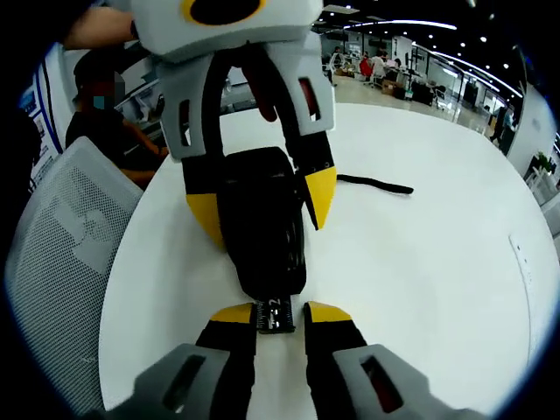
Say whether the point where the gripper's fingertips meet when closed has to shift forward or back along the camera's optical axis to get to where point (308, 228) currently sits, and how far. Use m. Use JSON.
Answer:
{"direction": "forward", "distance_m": 0.046}

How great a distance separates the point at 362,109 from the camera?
1.156ft

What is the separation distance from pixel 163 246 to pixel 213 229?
0.316ft

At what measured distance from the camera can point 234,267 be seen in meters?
0.153

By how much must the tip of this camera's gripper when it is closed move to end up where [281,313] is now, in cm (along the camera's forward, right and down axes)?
(-1.4, -0.6, 0.3)

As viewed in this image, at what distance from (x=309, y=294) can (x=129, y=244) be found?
0.730 ft

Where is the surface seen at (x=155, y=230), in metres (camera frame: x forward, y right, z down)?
(0.184, -0.155, 0.018)

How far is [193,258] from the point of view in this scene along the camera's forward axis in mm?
159

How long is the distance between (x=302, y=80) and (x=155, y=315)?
21.7 centimetres

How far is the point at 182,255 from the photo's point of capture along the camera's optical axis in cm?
16.2

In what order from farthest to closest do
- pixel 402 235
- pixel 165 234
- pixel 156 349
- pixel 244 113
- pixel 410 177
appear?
pixel 244 113 → pixel 410 177 → pixel 165 234 → pixel 402 235 → pixel 156 349

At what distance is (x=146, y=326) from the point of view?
0.377ft

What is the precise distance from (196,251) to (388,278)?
17.9 centimetres

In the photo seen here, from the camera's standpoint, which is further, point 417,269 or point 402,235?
point 402,235

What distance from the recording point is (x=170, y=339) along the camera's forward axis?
11.0 cm

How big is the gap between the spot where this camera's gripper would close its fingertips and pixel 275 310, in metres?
0.017

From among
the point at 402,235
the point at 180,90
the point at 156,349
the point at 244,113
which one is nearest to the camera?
the point at 180,90

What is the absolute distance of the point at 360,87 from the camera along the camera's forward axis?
2.582 meters

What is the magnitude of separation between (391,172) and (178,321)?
0.957 feet

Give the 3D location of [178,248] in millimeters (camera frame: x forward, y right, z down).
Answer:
(167, -108, 34)

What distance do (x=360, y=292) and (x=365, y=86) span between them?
398.6 cm

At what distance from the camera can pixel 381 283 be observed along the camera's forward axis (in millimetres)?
132

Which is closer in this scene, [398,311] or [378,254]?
[398,311]

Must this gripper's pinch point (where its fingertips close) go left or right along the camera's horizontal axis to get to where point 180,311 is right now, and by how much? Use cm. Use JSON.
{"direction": "left", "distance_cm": 9.4}

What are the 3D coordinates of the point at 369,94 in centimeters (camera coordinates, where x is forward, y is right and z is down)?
(229.1, 138.9, -195.7)

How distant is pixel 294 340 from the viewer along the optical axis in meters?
0.113

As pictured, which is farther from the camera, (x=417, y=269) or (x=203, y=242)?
(x=203, y=242)
